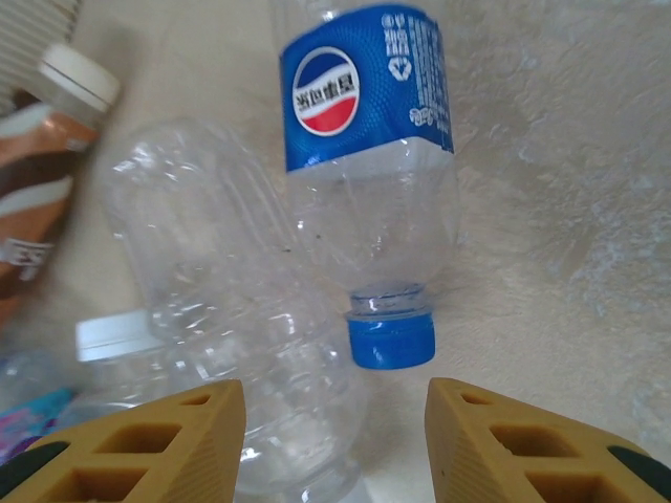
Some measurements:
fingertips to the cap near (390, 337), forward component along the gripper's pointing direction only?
0.040 meters
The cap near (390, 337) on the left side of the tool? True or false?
False
